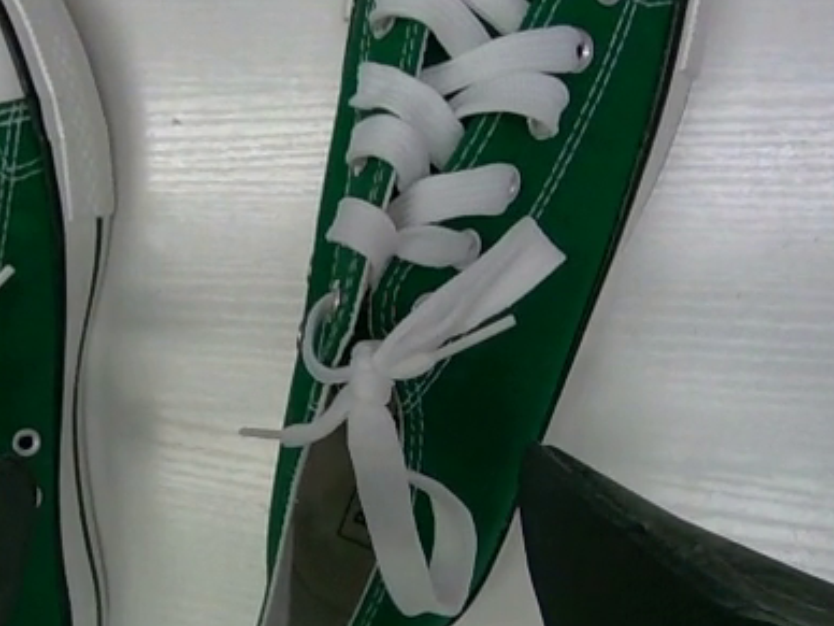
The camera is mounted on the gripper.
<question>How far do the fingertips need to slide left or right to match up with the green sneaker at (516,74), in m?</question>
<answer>right 0.053</answer>
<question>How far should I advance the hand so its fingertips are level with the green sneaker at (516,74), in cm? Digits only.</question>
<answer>8.7</answer>
